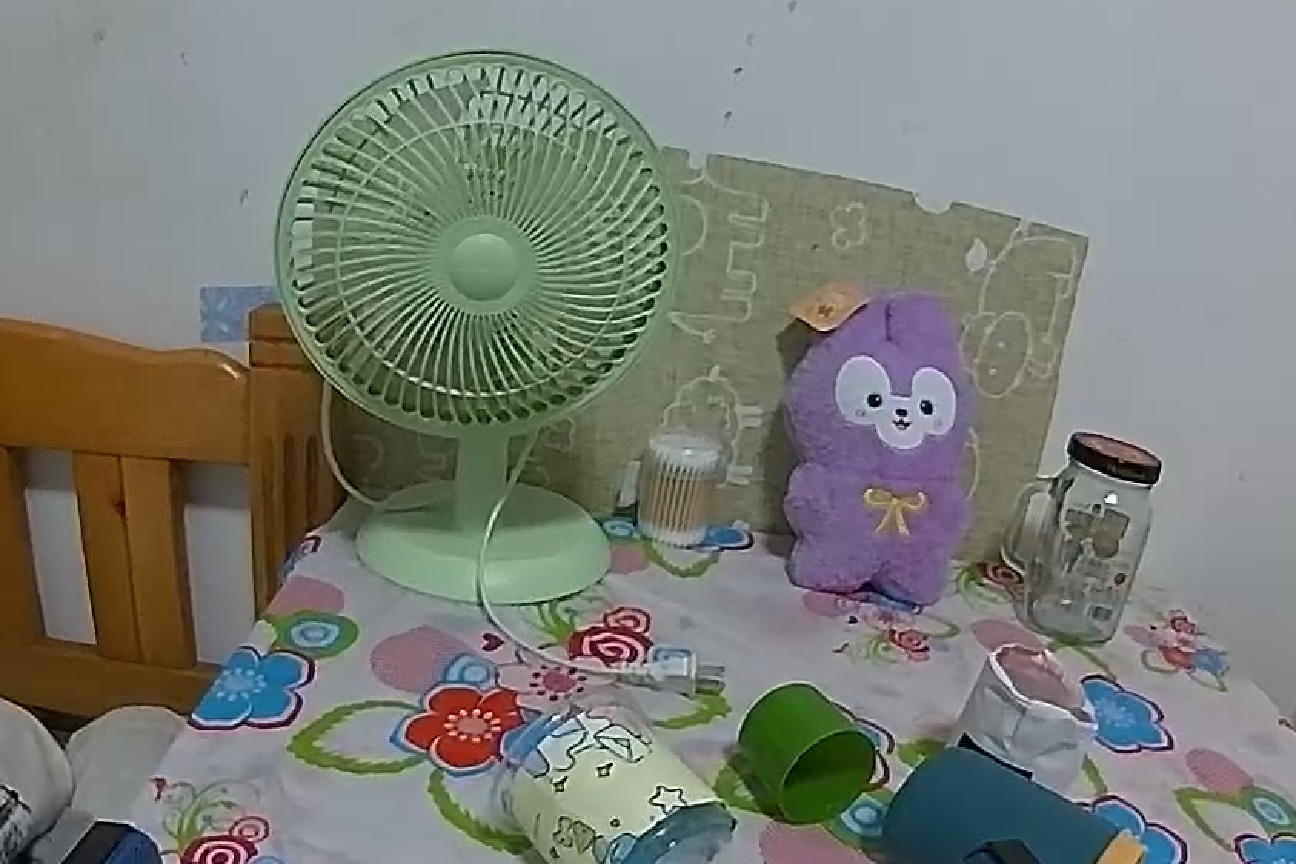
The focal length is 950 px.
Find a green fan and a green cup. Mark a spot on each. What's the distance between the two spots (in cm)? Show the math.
Green fan: at (477, 220), depth: about 45.9 cm
Green cup: at (801, 747), depth: about 40.2 cm
Offset in the image plane: about 29.5 cm
Depth offset = 45.9 - 40.2 = 5.7 cm
Straight-line distance = sqrt(offset in the image plane^2 + depth offset^2) = sqrt(29.5^2 + 5.7^2) = 30.0 cm
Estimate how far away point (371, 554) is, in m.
0.625
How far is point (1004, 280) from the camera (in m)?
0.659
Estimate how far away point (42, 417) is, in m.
0.699
